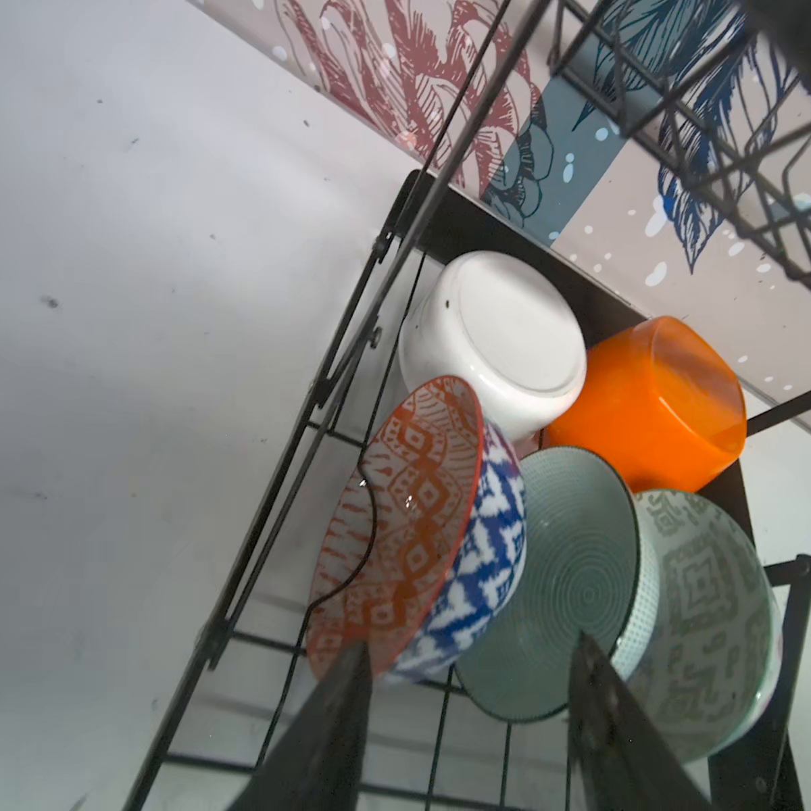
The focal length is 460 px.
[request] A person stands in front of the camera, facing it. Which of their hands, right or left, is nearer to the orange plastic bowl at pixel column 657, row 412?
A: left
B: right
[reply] A
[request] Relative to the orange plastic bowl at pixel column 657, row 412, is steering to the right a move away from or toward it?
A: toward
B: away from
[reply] A
